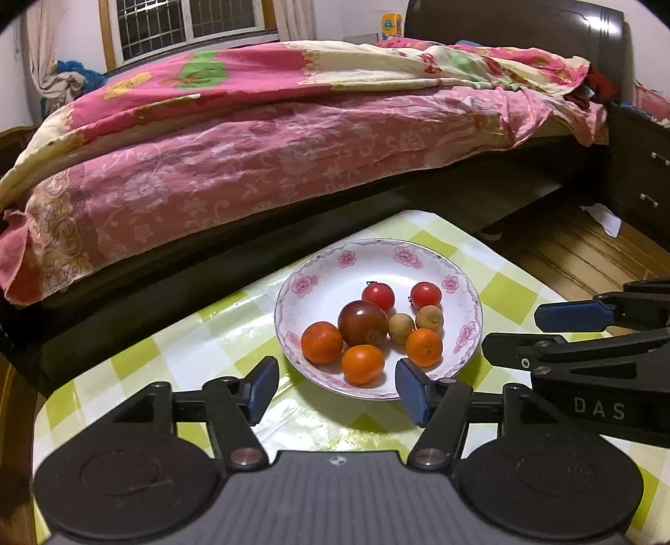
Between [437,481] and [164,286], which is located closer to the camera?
[437,481]

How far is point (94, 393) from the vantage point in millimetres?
231

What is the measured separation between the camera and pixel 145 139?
0.25 metres

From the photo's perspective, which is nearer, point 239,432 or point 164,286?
point 239,432

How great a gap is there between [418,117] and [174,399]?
1.368 ft

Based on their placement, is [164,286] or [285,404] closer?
[285,404]

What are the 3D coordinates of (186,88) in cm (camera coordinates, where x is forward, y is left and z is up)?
(29.3, 18.7, 24.9)

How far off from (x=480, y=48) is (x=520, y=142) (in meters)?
1.01

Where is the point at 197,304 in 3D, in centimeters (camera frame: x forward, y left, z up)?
(31.7, 15.3, -1.6)

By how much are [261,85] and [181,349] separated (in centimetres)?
30.8

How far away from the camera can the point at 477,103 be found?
407 millimetres

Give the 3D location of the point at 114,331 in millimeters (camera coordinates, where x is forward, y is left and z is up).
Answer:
(270, 240, -44)

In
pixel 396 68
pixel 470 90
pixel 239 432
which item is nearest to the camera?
pixel 239 432

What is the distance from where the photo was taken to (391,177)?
0.39 m

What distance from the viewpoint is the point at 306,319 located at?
0.943ft

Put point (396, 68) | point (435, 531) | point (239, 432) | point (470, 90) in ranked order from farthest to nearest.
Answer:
point (470, 90), point (396, 68), point (239, 432), point (435, 531)

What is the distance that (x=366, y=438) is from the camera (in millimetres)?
216

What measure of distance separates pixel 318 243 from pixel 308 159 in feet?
0.33

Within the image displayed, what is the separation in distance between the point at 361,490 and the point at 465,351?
0.663ft

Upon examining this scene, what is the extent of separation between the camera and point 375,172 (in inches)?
14.52

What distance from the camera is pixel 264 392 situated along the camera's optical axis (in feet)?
0.36

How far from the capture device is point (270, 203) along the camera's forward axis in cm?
31.8

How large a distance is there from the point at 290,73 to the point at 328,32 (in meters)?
2.82
